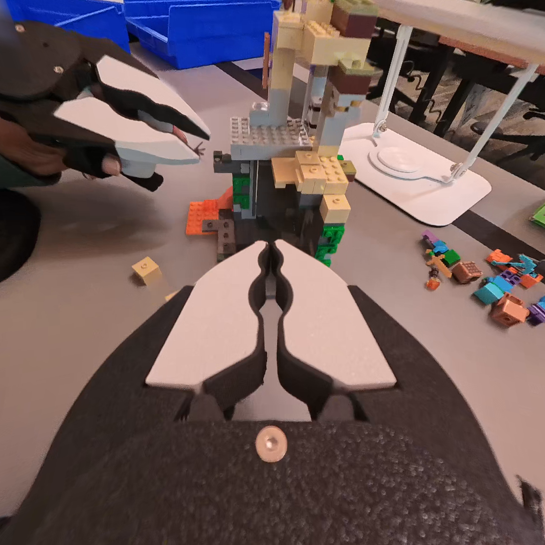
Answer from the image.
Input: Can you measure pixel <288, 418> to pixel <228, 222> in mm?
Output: 187 millimeters
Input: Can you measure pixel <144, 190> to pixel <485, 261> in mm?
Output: 385 millimeters
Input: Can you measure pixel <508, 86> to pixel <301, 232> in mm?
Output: 1608 millimeters
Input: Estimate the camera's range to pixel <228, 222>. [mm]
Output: 273 millimeters
